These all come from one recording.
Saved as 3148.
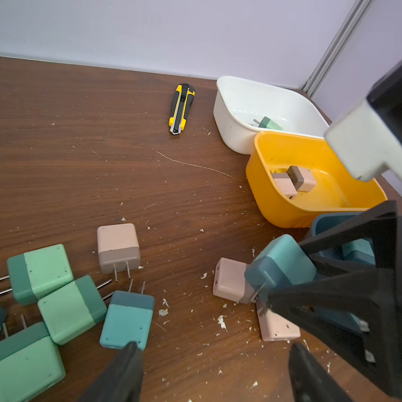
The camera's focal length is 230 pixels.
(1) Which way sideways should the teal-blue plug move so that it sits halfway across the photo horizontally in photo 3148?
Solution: Right
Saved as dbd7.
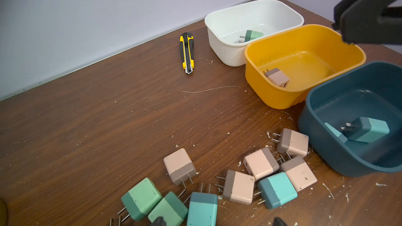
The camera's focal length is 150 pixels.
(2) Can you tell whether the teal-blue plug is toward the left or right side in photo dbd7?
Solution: Right
